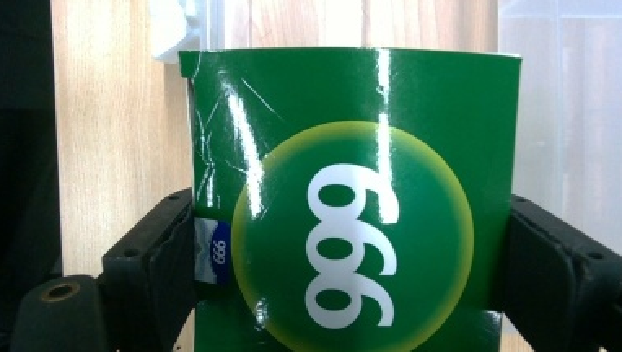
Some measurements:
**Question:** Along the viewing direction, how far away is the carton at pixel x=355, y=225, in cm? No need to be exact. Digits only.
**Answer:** 8

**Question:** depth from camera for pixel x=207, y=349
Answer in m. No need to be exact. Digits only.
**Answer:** 0.08

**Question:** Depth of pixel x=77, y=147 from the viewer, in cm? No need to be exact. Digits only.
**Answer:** 23

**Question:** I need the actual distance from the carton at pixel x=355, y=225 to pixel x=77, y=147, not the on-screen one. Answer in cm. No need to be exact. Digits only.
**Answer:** 23

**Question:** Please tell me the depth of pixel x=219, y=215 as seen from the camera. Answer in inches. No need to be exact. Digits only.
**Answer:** 3

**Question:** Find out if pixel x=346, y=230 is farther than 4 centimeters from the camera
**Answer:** yes

